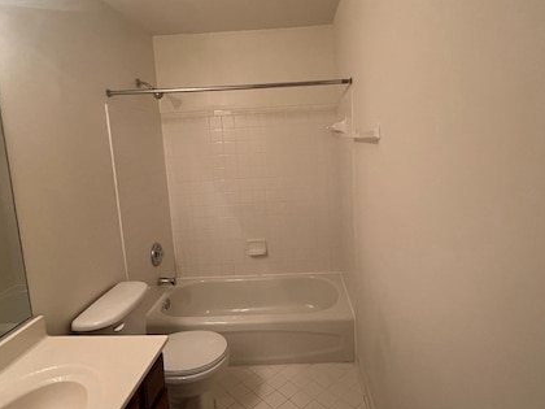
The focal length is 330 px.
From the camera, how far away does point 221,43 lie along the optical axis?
8.33 feet

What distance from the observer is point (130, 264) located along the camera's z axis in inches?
83.3

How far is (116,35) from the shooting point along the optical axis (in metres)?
2.03

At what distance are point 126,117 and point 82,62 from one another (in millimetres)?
465

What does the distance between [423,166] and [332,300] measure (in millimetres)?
1950

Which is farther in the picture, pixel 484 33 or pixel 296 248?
pixel 296 248

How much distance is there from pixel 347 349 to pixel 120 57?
2438 mm

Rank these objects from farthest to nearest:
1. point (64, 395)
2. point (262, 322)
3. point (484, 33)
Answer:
point (262, 322), point (64, 395), point (484, 33)

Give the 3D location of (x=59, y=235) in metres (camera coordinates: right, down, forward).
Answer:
(-0.93, 0.13, 1.49)

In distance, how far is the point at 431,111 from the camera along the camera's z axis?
787mm

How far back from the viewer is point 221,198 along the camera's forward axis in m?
2.79

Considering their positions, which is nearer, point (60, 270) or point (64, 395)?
point (64, 395)

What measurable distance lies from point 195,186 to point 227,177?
288 mm

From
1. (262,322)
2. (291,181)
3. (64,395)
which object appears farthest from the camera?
(291,181)

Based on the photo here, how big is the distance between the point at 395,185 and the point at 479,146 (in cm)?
54

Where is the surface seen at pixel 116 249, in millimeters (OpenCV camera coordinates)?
(-888, 251, 1943)

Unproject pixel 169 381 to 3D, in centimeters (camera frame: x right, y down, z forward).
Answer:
(-51, 87, 172)

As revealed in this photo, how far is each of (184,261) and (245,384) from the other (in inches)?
44.6

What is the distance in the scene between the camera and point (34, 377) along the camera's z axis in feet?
3.90

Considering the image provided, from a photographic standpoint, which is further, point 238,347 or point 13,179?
point 238,347

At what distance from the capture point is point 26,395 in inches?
44.3

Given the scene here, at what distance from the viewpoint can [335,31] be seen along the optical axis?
7.83 feet

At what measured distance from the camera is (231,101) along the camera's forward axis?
8.65ft
